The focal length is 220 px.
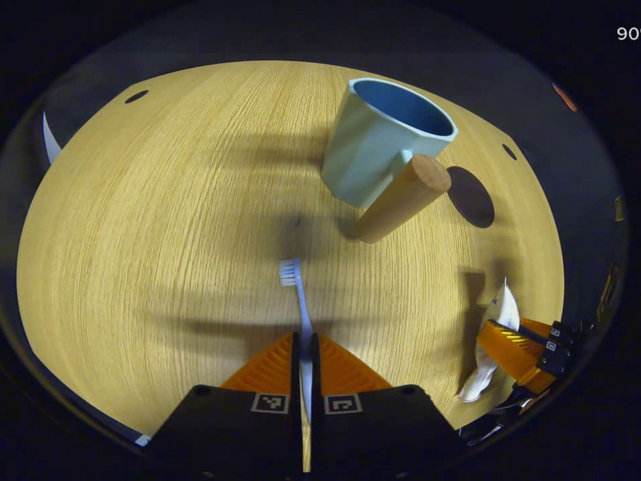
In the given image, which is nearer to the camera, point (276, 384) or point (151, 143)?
point (276, 384)

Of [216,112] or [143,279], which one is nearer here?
[143,279]

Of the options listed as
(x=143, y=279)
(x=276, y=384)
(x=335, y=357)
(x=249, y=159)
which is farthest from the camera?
(x=249, y=159)

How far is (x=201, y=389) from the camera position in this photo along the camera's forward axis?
60 millimetres

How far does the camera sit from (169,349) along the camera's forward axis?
133 mm

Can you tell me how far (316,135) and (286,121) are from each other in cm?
5.1

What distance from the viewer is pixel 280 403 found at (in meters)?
0.06

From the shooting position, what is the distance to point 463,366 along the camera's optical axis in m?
0.17

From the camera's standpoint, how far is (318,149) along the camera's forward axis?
0.22 metres

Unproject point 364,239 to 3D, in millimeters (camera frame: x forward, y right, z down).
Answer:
(186, 39, -1)

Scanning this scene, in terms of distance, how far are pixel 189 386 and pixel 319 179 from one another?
262mm

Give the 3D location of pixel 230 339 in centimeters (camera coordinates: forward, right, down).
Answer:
(14.6, -7.3, 9.2)

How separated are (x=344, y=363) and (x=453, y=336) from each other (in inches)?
6.20

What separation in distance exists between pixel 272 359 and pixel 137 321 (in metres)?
0.15

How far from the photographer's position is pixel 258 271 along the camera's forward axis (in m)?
0.17

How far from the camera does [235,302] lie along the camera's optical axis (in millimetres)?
158

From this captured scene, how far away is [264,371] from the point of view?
0.283 ft

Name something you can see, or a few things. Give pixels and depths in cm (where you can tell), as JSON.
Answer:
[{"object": "worktop", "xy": [145, 234], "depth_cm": 16.2}, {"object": "toothbrush", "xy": [298, 294]}]
